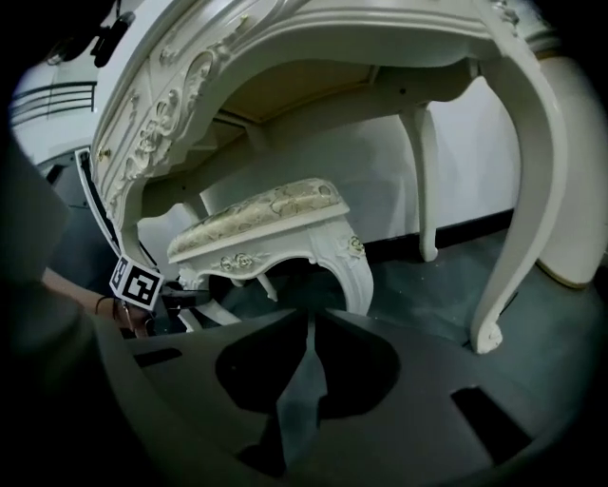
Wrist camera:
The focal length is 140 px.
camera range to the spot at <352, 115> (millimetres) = 351
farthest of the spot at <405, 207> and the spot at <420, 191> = spot at <405, 207>
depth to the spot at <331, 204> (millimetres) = 167
